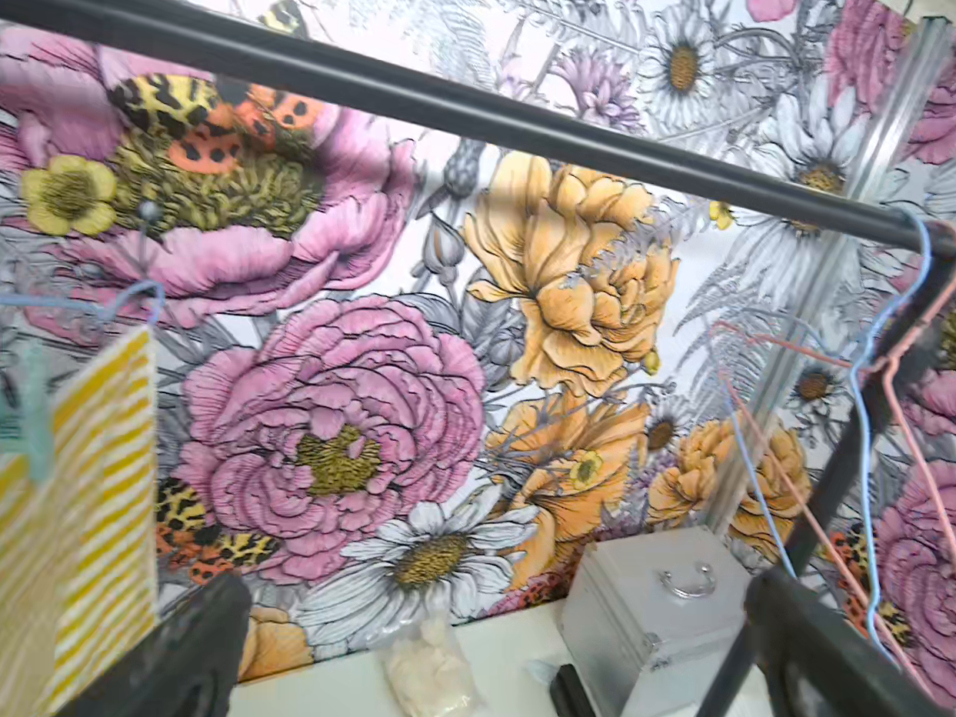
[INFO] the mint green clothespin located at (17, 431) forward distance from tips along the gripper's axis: 141mm.
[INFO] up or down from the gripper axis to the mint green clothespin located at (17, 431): Down.
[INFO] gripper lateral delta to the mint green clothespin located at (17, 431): Left by 242mm.
